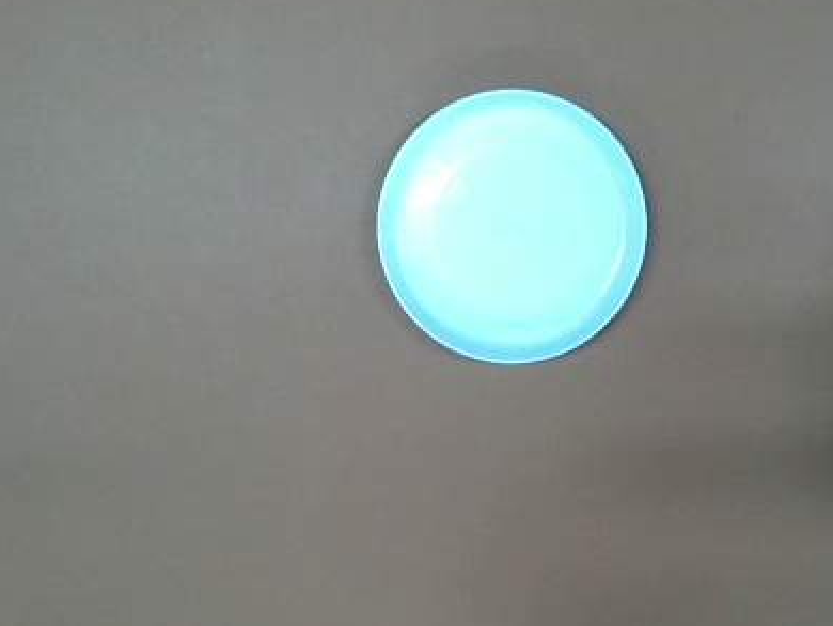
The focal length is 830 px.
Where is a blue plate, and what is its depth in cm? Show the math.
Position in the image: (511, 223)
Endpoints: (512, 90), (512, 362)
Apparent size = 362 - 90 = 272 px
Actual size ≈ 18.4 cm
Distance from the camera = focal length · actual size / apparent size = 830 · 18.4 / 272 = 56.1 cm
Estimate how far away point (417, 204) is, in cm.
57.1
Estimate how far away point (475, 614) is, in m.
0.64
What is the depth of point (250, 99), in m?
0.57
